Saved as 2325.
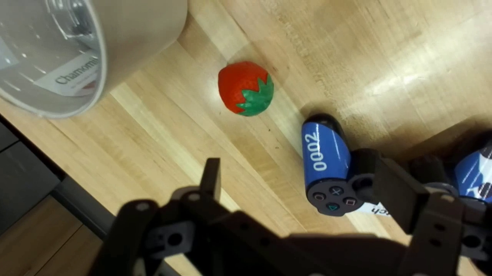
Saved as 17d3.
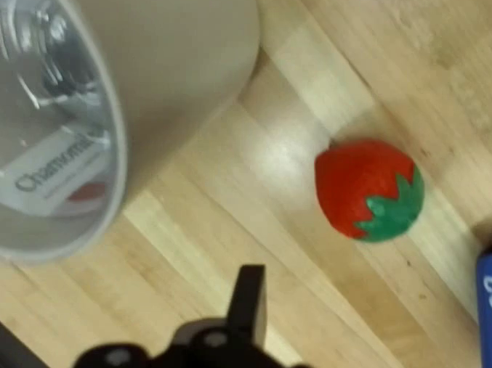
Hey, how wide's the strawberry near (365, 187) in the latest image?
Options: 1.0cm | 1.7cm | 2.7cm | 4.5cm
4.5cm
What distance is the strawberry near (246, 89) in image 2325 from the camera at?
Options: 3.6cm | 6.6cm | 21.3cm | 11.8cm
21.3cm
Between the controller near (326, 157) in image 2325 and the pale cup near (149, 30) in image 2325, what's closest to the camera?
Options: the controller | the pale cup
the pale cup
